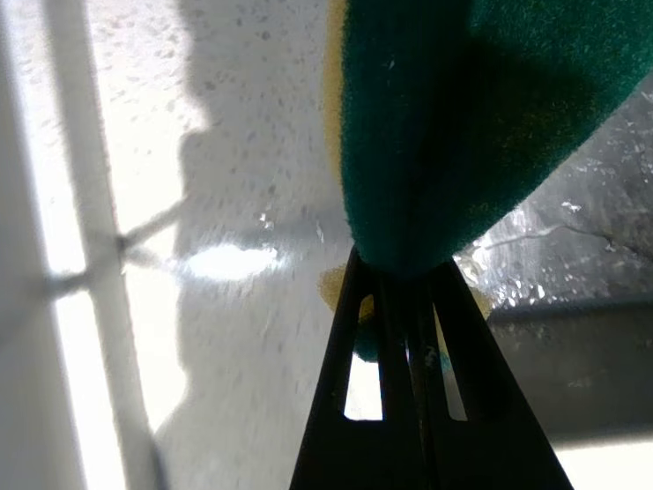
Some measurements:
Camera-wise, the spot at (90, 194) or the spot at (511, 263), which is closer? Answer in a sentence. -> For the spot at (90, 194) versus the spot at (511, 263), closer to the camera is the spot at (90, 194).
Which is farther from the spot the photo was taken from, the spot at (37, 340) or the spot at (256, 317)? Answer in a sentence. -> As for the spot at (37, 340) and the spot at (256, 317), the farther away is the spot at (256, 317).
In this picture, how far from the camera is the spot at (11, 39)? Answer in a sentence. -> The camera sees the spot at (11, 39) at a depth of 248 mm.
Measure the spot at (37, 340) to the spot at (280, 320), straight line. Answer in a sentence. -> The spot at (280, 320) lies at a distance from the spot at (37, 340) of about 116 mm.
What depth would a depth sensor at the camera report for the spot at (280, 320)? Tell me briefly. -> The camera depth at the spot at (280, 320) is 308 mm.
